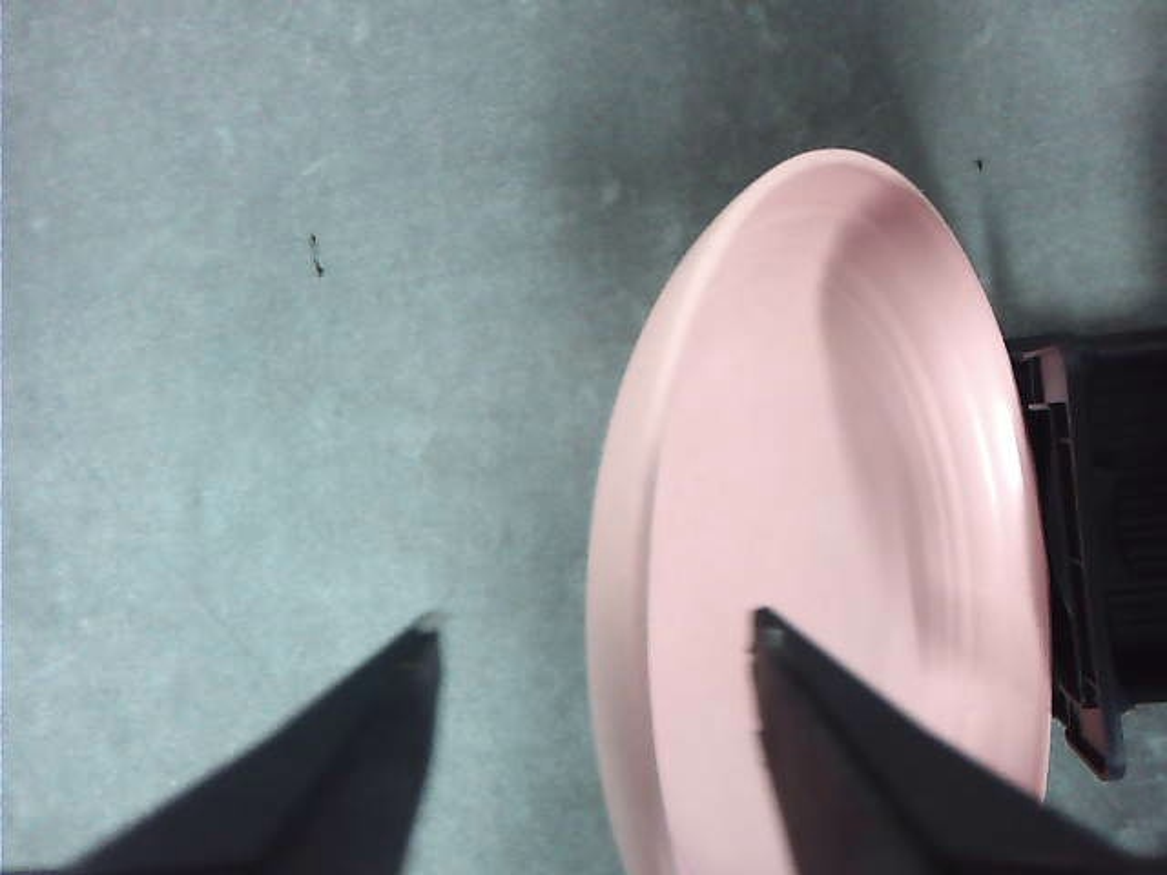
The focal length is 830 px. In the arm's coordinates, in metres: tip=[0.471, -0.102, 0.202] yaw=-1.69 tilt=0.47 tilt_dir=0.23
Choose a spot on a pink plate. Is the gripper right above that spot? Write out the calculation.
Pink plate: at (815, 456)
Spot straight below the gripper: (605, 636)
Gap right in the image ≈ 0.040 m
Gap up in the image ≈ 0.033 m
Image right, in the arm's axes = (cos(yaw), sin(yaw)) = (cos(-1.69), sin(-1.69)) = (-0.119, -0.993)
Image up, in the arm's axes = (-sin(yaw), cos(yaw)) = (0.993, -0.119)
Move = gap right · image right + gap up · image up = 0.040 · (-0.119, -0.993) + 0.033 · (0.993, -0.119) = (0.028, -0.044) m
New position = tip + move = (0.471, -0.102) + (0.028, -0.044) = (0.499, -0.146) m
Distance to move = √(0.028² + (-0.044)²) = 0.052 m
Lined up (within 0.02 m)? 0.052 ≥ 0.02, so no
